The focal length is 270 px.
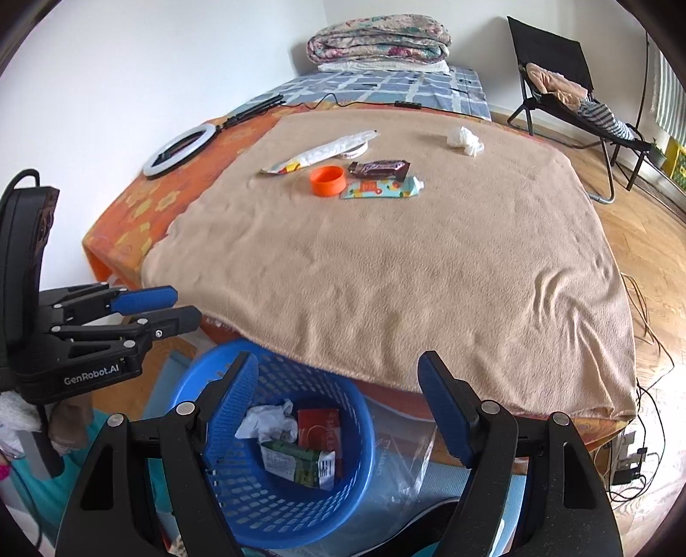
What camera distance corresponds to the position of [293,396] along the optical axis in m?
0.436

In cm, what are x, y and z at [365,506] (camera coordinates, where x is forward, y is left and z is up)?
(32.6, -4.0, -38.8)

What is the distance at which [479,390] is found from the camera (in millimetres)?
178

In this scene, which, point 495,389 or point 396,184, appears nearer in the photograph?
point 495,389

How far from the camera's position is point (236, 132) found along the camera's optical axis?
1.914 feet

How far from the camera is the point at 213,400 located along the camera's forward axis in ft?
0.236

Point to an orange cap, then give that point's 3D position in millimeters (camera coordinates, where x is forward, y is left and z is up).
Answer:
(328,180), at (340, 20, 132)

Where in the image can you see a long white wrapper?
[319,152]

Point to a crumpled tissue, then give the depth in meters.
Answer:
(464, 139), 0.350 meters

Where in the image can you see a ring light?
(179,148)

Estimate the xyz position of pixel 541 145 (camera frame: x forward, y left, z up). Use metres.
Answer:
(0.388, -0.419, 0.282)

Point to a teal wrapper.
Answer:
[382,188]

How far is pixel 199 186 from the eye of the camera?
430mm

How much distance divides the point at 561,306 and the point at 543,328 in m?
0.039

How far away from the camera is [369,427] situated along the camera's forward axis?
0.710ft

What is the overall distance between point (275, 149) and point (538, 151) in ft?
1.684

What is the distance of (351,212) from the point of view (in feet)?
0.995

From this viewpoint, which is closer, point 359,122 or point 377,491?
point 377,491

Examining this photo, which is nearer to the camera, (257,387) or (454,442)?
(454,442)

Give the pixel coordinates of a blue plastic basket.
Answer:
(240,511)

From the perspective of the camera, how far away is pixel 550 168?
343mm

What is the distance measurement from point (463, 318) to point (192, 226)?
363 mm

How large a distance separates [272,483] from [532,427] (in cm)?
44.0
